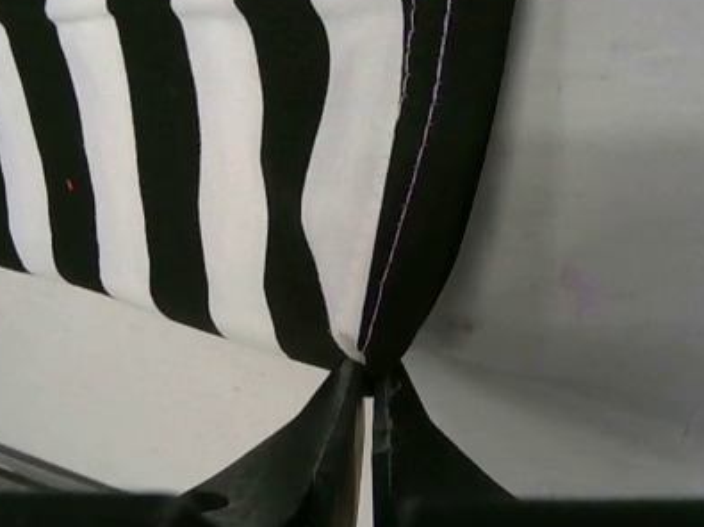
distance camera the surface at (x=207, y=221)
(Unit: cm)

17.5 centimetres

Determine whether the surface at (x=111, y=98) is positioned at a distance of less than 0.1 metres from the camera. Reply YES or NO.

NO

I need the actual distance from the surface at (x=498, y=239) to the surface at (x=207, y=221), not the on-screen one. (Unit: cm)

7.5 centimetres

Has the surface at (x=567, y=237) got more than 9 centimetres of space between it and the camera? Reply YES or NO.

YES

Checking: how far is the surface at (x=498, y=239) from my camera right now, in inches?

5.3 inches

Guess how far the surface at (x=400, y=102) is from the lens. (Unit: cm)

12.9 centimetres

